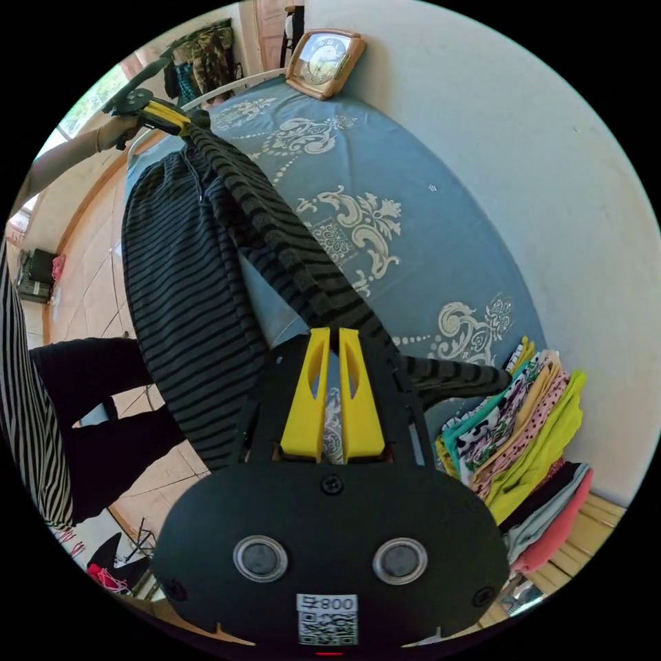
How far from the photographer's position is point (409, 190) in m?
0.42

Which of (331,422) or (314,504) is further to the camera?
(331,422)

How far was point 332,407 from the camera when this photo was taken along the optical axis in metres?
0.39

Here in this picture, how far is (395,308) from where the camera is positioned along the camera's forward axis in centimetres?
41.6

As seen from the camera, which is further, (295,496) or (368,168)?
(368,168)

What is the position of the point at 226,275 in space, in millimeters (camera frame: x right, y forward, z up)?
(-231, 370, 131)

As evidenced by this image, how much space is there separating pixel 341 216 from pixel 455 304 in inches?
13.88

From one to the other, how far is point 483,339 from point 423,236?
0.31 m

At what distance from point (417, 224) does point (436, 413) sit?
18.81 inches

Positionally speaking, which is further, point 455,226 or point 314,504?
point 455,226

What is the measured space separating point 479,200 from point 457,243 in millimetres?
241

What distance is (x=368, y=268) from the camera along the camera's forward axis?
1.361ft

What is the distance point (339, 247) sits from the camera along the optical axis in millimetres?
413

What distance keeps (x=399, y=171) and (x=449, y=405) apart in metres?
0.66

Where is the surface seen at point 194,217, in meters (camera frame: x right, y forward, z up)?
(-0.345, 0.353, 0.292)

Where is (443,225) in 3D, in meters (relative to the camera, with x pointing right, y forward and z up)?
(0.298, 0.425, 0.299)

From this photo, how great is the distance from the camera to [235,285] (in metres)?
0.37

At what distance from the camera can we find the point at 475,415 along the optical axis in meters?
0.35

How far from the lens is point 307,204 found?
1.352ft

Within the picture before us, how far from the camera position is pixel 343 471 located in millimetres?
48

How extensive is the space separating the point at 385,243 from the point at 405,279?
9.7 centimetres
